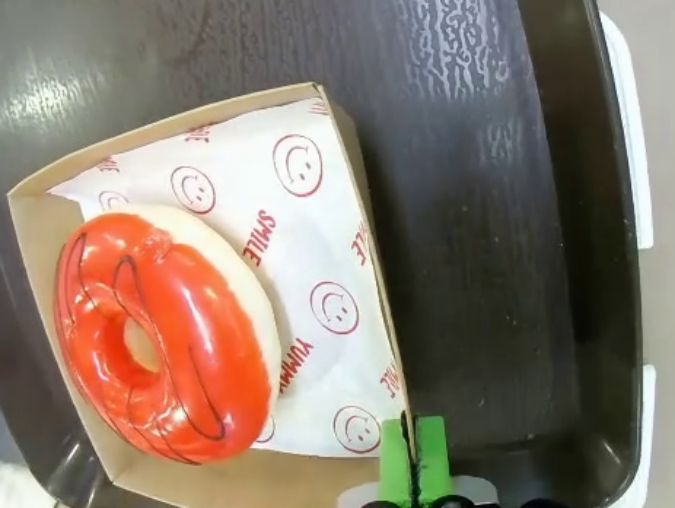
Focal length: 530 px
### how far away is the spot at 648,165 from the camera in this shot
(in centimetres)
34.0 cm

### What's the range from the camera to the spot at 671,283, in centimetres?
35.6 cm

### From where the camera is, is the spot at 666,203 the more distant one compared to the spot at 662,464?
Nope

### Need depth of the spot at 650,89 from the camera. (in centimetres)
32.4 cm

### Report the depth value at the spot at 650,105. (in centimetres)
32.7 cm

